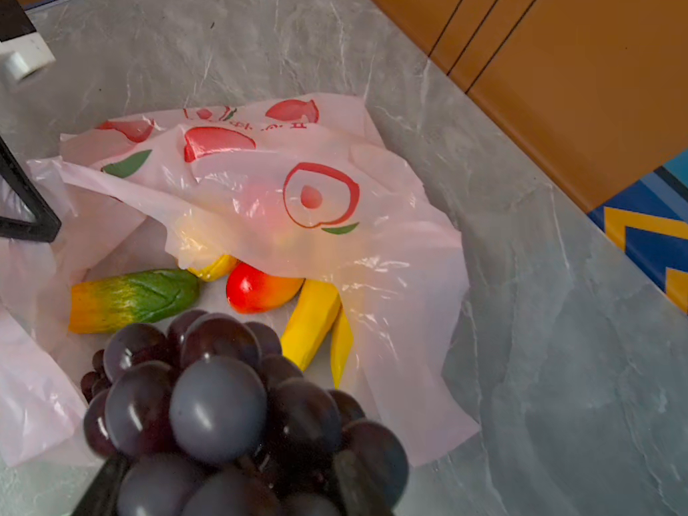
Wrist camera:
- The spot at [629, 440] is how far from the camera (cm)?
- 49.7cm
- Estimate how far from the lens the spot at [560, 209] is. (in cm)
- 59.1cm
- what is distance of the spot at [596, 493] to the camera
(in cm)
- 46.6cm
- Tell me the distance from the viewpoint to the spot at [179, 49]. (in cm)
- 52.2cm
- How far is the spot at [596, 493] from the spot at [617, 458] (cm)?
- 4.1cm
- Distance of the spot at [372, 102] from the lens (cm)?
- 57.6cm
